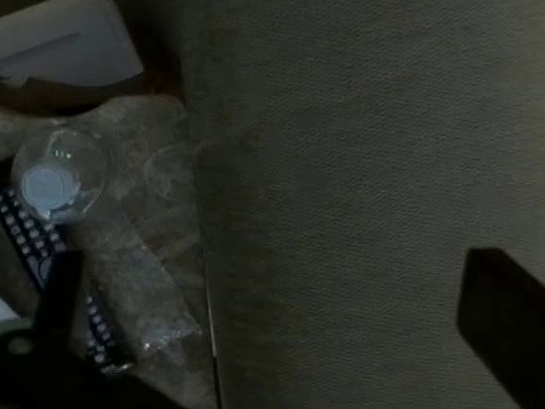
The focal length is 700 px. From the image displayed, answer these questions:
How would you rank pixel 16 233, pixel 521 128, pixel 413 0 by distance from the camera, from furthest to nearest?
pixel 16 233
pixel 521 128
pixel 413 0

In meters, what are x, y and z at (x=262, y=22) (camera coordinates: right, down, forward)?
(-0.007, -0.118, 0.453)

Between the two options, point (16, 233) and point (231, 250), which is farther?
point (16, 233)

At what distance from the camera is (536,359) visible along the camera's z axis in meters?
0.14

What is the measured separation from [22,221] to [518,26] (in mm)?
389

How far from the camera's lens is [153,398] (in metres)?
0.09

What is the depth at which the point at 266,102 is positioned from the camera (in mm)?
461

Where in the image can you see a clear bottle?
[94,157]

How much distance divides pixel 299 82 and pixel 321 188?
7.0 centimetres

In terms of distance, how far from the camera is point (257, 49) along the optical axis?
457 millimetres

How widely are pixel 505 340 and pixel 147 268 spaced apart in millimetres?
461

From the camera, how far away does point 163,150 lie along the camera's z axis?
0.58 meters

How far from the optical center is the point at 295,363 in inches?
19.25

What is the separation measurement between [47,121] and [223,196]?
7.24 inches

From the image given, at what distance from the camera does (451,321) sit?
476 mm

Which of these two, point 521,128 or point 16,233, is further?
point 16,233

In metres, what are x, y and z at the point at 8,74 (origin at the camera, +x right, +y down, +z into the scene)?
(-0.372, -0.184, 0.937)

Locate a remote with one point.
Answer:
(20, 223)

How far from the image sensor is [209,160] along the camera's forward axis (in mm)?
501
